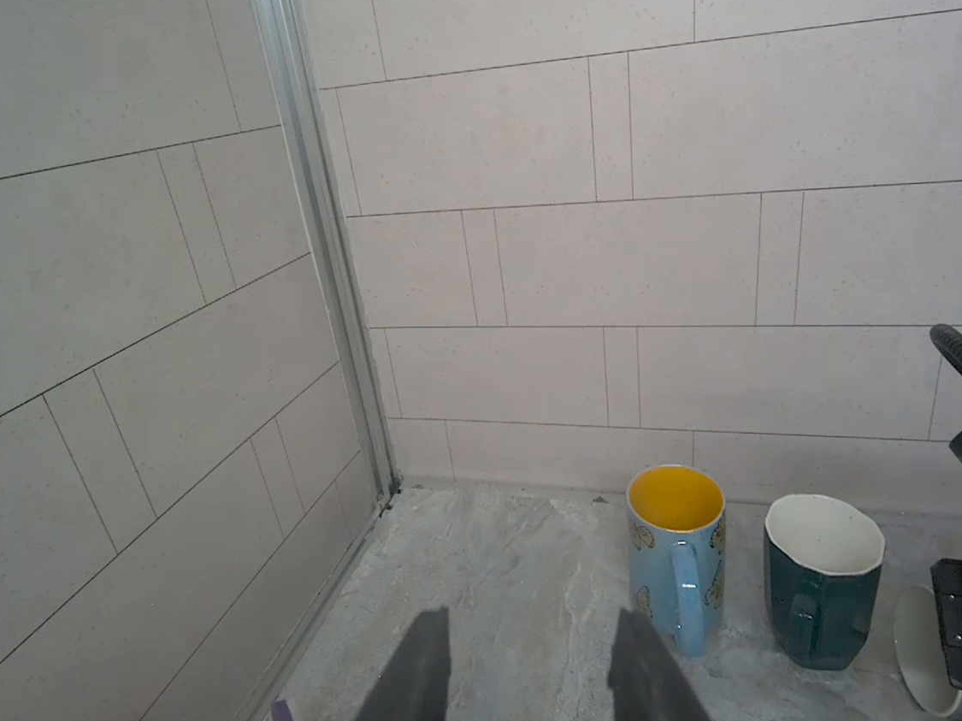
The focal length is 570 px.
In the camera image, which way should you move to go from the dark green mug near (825, 540) toward the teal mug near (677, 501), left or right?
A) right B) left
Answer: B)
Which way should the teal mug near (677, 501) slide to reach the nearer side edge of the photo, left or right?
A) right B) left
Answer: A)
If the left half of the photo were blacked out, could you still see the dark green mug near (825, 540)?
A) no B) yes
Answer: B)
